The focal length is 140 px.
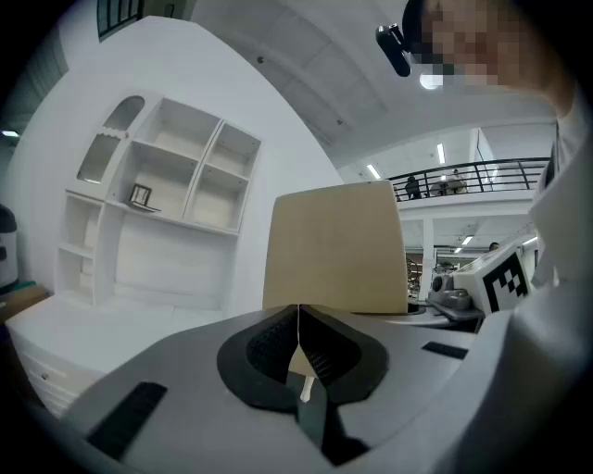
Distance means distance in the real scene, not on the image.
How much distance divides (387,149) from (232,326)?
534.0 centimetres

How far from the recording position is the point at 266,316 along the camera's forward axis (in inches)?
3.40

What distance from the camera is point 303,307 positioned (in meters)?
0.102

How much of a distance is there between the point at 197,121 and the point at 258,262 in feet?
3.426

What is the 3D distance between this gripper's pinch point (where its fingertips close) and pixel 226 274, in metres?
0.803

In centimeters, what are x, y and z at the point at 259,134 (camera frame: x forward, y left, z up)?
(105.6, 33.6, 89.7)

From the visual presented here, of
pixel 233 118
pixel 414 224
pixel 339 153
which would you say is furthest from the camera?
pixel 339 153

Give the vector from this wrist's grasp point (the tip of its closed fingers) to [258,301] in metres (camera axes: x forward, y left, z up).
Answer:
(0.856, 0.298, -0.436)

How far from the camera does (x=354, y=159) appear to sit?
14.195ft

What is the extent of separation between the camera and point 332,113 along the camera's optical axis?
344.3 centimetres

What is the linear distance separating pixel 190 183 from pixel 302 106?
15.448 feet

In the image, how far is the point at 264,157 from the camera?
3.535ft

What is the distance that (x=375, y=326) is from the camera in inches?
2.65

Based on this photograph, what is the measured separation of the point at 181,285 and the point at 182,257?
17.1cm

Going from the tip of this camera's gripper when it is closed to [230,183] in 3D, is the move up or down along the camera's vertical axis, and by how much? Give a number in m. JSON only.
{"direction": "up", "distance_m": 0.381}

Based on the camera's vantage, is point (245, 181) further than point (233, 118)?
No

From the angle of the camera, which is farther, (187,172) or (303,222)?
(187,172)

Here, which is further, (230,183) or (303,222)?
(230,183)

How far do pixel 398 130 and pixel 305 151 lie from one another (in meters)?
4.036

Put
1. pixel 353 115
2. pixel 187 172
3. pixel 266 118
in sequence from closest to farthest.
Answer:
pixel 187 172, pixel 266 118, pixel 353 115

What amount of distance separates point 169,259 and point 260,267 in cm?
60.9

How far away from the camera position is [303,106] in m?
3.383

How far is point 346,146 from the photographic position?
14.170 ft

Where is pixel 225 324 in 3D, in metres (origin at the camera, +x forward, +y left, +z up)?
(0.070, 0.043, -0.054)

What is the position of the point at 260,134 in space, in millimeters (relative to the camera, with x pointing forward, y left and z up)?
(1062, 329, 901)

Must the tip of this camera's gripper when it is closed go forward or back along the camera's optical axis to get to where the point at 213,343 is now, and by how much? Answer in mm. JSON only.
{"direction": "back", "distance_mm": 59}

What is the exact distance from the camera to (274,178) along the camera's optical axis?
1134mm
